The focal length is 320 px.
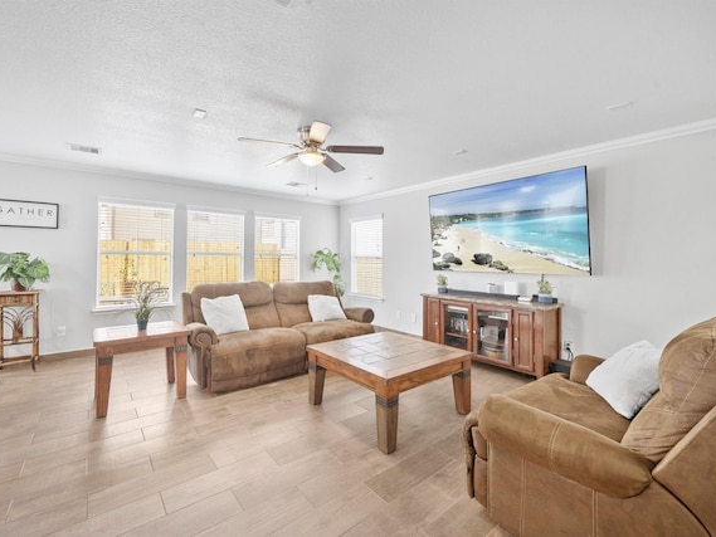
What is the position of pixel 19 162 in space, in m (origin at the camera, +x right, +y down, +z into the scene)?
(-4.16, -1.30, 3.84)

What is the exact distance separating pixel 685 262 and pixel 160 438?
4.71 m

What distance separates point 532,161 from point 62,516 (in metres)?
5.06

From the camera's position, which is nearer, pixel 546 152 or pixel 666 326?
pixel 666 326

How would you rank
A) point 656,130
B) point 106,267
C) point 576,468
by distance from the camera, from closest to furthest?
point 576,468
point 656,130
point 106,267

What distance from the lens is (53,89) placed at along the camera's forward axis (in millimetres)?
2302

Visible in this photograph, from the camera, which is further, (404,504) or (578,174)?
(578,174)

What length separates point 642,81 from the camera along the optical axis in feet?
7.52

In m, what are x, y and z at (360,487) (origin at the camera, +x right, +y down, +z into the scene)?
(0.01, 1.27, 1.88)

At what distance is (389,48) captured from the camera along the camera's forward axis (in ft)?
6.26

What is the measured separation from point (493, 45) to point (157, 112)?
2.57 m

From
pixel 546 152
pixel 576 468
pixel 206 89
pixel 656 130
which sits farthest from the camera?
pixel 546 152

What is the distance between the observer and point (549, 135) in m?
3.27

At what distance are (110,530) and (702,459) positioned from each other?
2435mm

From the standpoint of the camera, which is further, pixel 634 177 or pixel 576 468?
pixel 634 177

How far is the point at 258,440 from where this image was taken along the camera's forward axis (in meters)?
2.34

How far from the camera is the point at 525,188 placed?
395 centimetres

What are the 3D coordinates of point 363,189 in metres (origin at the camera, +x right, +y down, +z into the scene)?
(0.07, -1.37, 5.62)

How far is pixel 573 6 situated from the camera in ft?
5.34

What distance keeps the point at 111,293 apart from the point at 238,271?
1837mm

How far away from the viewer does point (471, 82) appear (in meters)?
2.29

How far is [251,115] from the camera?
2.72m

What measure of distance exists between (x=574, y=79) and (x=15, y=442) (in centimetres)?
466
